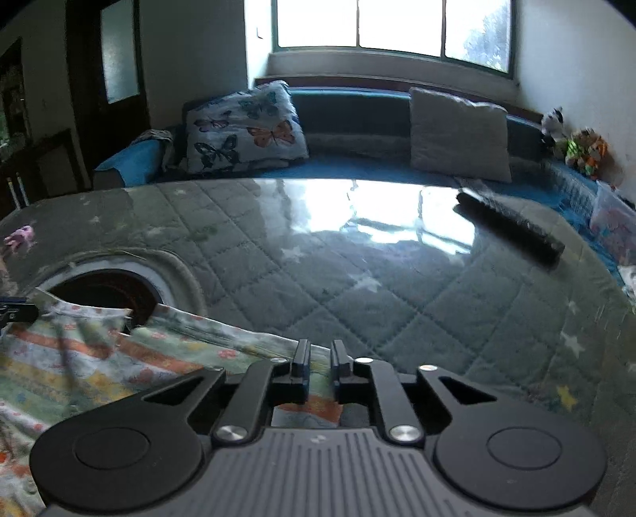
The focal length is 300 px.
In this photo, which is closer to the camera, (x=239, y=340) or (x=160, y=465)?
(x=160, y=465)

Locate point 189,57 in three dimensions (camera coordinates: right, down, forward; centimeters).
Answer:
(-82.3, -139.7, 137.0)

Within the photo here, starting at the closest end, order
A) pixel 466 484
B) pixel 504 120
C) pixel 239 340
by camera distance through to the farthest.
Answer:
pixel 466 484, pixel 239 340, pixel 504 120

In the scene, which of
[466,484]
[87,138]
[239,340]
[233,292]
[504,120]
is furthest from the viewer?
[87,138]

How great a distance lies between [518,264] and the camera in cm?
25.7

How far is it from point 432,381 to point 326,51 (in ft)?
8.08

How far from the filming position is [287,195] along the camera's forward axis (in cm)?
36.8

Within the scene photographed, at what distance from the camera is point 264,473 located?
45 mm

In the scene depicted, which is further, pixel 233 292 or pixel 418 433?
pixel 233 292

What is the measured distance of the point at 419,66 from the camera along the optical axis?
5.786 feet

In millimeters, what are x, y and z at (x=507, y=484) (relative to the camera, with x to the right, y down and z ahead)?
(34, 38, 35)

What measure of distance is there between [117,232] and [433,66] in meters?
2.42

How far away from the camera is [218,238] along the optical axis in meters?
0.29

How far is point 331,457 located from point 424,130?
5.429 ft

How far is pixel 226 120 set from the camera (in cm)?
132.3

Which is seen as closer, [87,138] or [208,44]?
[208,44]

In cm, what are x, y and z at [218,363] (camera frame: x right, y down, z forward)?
(-6.3, 5.5, 17.4)

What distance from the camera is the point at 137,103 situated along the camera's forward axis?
1.69 metres

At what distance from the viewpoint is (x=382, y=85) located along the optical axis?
1.67 metres

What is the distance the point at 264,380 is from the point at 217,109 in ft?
5.37

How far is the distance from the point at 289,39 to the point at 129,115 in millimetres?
1436

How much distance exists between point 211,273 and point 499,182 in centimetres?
161.4

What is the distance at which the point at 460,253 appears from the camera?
27.0 cm
